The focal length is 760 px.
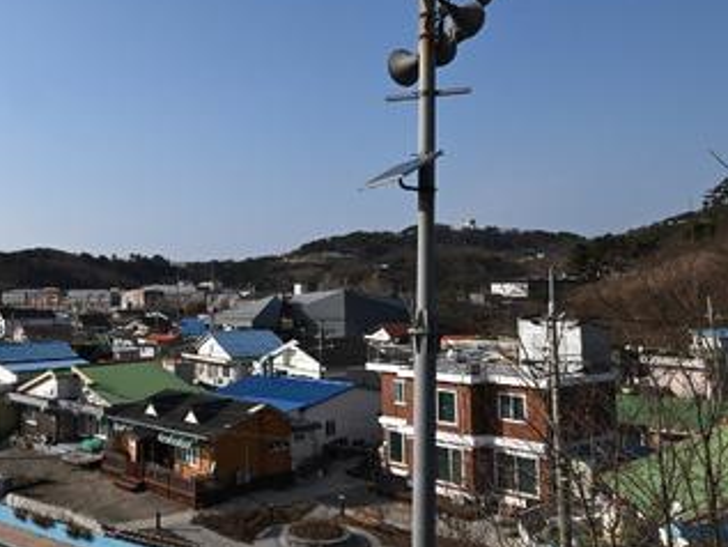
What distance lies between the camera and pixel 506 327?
2708 cm

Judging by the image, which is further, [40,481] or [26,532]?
[40,481]

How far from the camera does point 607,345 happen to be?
25.8m

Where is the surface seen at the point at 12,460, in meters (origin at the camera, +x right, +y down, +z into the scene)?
(-14.42, 7.69, 29.54)

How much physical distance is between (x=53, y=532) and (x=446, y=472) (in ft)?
39.9

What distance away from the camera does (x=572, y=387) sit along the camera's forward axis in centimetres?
2179

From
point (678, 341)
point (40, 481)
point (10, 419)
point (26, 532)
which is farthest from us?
point (10, 419)

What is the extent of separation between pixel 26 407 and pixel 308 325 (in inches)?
1427

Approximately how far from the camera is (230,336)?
135ft

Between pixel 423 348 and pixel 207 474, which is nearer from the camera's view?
pixel 423 348

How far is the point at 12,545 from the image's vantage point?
808 inches

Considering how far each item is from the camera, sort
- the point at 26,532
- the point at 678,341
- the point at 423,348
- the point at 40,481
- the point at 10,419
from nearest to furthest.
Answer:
the point at 423,348 → the point at 678,341 → the point at 26,532 → the point at 40,481 → the point at 10,419

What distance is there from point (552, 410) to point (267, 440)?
790 inches

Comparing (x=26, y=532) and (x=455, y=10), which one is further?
(x=26, y=532)

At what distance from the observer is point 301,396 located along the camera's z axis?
30.4m

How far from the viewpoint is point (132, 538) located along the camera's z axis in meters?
19.9

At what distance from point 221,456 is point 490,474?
8.96 metres

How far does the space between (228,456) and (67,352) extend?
61.2ft

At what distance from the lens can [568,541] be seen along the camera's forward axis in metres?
9.04

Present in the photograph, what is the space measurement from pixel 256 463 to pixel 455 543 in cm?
1291

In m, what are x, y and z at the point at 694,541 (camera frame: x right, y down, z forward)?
(3.02, 2.47, 7.19)

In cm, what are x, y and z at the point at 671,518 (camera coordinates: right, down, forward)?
(232, 187, 593)

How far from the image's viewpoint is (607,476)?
9.45 meters
